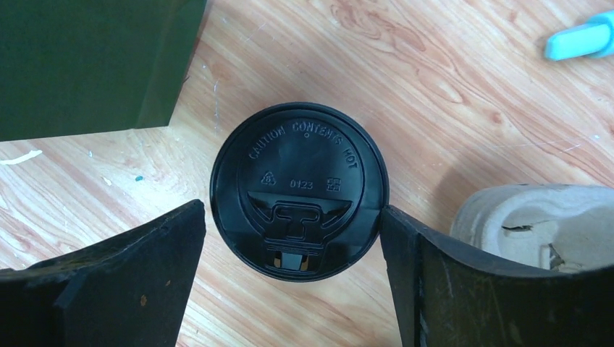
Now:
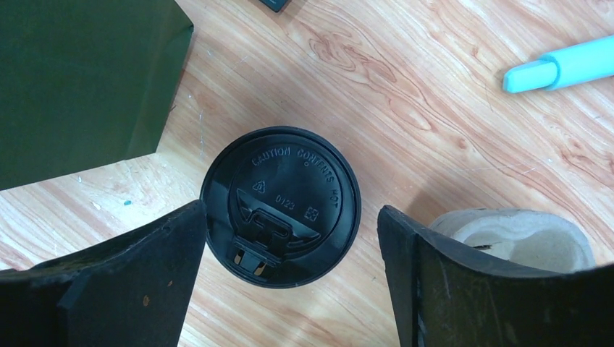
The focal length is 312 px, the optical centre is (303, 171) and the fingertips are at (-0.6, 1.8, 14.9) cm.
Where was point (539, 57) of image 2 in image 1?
[586, 21]
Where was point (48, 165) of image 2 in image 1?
[50, 122]
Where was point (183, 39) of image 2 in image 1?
[198, 3]
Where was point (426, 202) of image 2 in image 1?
[456, 181]
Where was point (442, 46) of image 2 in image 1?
[475, 11]
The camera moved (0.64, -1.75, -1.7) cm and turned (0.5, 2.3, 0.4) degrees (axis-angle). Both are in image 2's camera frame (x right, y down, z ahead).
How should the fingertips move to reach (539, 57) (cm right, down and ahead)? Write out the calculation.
In image 1: (586, 21)
Lens distortion: small
Without the rotation = (586, 21) rotated by (-0.5, -2.3, -0.4) degrees = (562, 28)
Disparity in y = 28 - 57 = -29 px
Pixels from centre = 28 - 171 = -143 px
Depth = (focal length · move down - pixels from centre · move ahead) / disparity = (312 · (-1.75) - (-143) · (-1.7)) / (-29) = (-546 - 243.1) / (-29) = -789.1 / (-29) = 27.2 cm
Right of the camera ≈ 20.8 cm
Down from the camera ≈ -10.1 cm
Offset = (right, down, depth) - fingertips = (20.8, -10.1, 27.2) - (-0.6, 1.8, 14.9) = (21.4, -11.9, 12.3) cm
Is that point where the fingertips would close? no
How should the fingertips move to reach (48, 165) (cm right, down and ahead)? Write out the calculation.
In image 1: (50, 122)
Lens distortion: small
Without the rotation = (50, 122) rotated by (-0.5, -2.3, -0.4) degrees = (29, 125)
Disparity in y = 125 - 165 = -40 px
Pixels from centre = 125 - 171 = -46 px
Depth = (focal length · move down - pixels from centre · move ahead) / disparity = (312 · (-1.75) - (-46) · (-1.7)) / (-40) = (-546 - 78.2) / (-40) = -624.2 / (-40) = 15.6 cm
Right of the camera ≈ -12.9 cm
Down from the camera ≈ -0.3 cm
Offset = (right, down, depth) - fingertips = (-12.9, -0.3, 15.6) - (-0.6, 1.8, 14.9) = (-12.3, -2.1, 0.7) cm
Is that point where the fingertips would close? no
